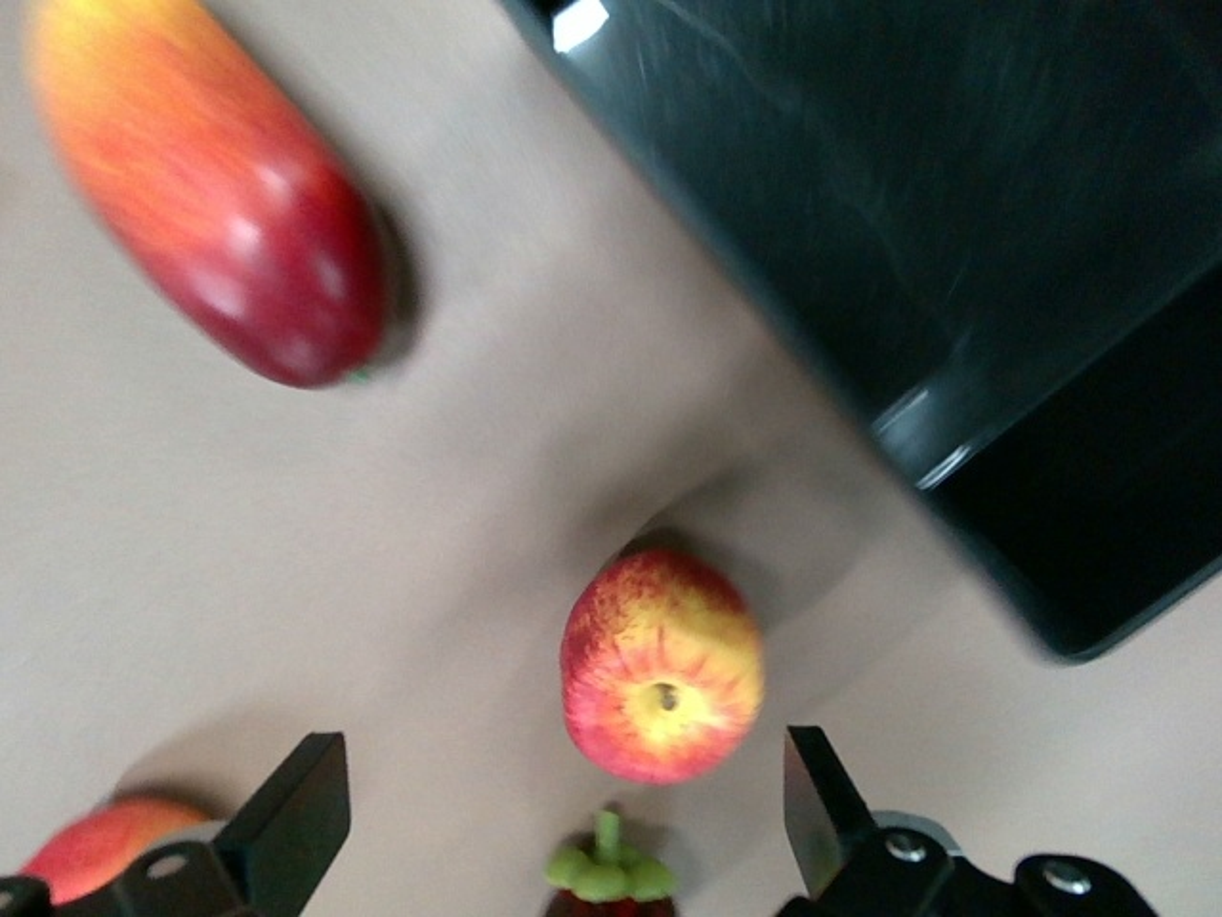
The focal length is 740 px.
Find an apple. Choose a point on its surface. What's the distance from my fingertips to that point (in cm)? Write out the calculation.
Where the fingertips would meet: at (570, 746), depth ≈ 16.4 cm
Apple: at (659, 648), depth ≈ 22.9 cm
Forward = object depth − fingertip depth = 22.9 − 16.4 = 6.5 cm
Right of the fingertips ≈ 2.4 cm
Down from the fingertips ≈ -0.6 cm
Straight-line distance = √(forward² + right² + down²) = √(6.5² + 2.4² + (-0.6)²) = 7.0 cm
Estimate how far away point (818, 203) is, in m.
0.247
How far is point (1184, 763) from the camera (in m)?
0.330
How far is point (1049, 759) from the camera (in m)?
0.325
